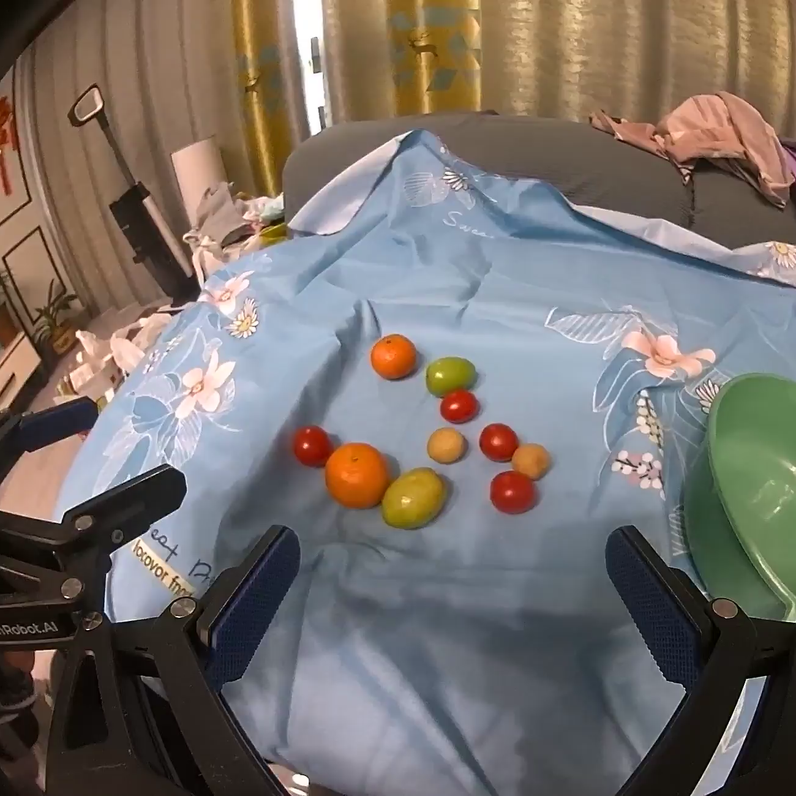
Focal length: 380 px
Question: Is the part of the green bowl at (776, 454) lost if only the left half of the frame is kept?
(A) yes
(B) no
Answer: A

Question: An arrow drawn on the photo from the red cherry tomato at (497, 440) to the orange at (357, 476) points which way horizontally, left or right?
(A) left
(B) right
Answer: A

